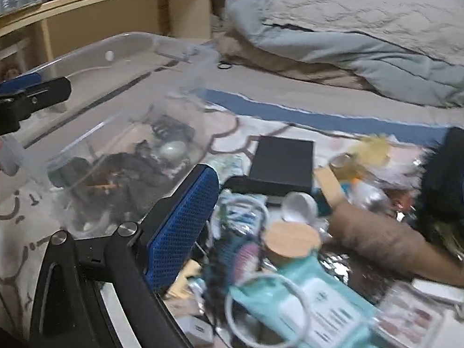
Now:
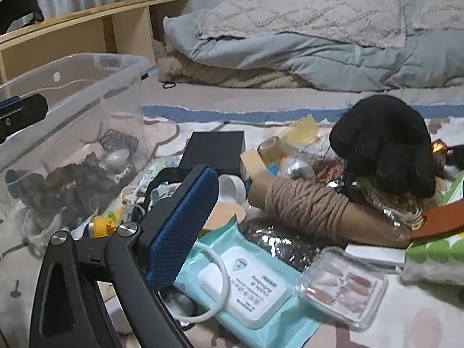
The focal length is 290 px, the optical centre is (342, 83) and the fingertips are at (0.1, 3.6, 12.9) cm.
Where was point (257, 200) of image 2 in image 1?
[337, 230]
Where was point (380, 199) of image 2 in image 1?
[456, 244]
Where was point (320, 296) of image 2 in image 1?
[387, 328]
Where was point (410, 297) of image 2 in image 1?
[462, 332]
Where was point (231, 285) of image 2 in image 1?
[311, 317]
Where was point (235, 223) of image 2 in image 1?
[314, 253]
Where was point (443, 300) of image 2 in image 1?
out of view
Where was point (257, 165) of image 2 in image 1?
[334, 188]
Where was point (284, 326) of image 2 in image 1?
out of view
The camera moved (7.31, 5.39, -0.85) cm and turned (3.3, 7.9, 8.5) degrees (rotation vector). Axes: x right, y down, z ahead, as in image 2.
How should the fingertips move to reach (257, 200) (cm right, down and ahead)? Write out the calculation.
Same point in image 1: (337, 230)
Lens distortion: too large to triangulate
Depth ≈ 29.0 cm
Right of the camera ≈ -9.3 cm
Down from the camera ≈ 12.8 cm
Offset = (right, down, depth) - fingertips = (-9.3, 12.8, 29.0) - (0.1, 3.6, 12.9) = (-9.4, 9.2, 16.1) cm
Between the fingers? no
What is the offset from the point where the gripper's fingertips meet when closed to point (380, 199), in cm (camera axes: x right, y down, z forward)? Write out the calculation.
Same point in image 1: (456, 244)
Lens distortion: too large to triangulate
Depth ≈ 27.2 cm
Right of the camera ≈ 3.8 cm
Down from the camera ≈ 11.6 cm
Offset = (right, down, depth) - fingertips = (3.8, 11.6, 27.2) - (0.1, 3.6, 12.9) = (3.7, 8.0, 14.3) cm
Between the fingers? no
